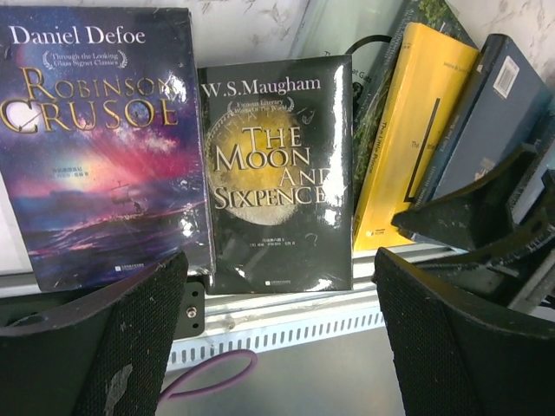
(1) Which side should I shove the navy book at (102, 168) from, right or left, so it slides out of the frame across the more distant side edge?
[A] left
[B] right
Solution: [A]
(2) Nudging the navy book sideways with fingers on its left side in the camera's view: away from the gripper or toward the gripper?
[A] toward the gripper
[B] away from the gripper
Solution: [A]
